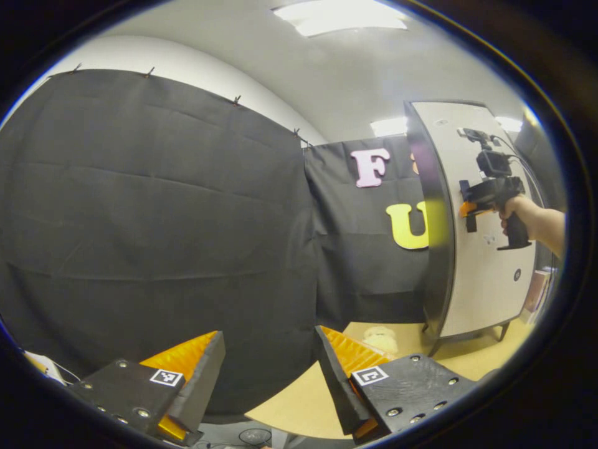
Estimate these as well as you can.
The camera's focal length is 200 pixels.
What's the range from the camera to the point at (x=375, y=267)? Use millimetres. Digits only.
1189

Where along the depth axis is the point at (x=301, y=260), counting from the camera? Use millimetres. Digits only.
1246

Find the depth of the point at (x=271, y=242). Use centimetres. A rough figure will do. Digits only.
107

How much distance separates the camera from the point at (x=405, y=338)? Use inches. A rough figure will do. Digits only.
26

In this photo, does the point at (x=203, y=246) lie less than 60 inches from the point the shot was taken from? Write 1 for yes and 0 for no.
1

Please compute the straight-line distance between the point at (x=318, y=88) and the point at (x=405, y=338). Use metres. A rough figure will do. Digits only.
3.14

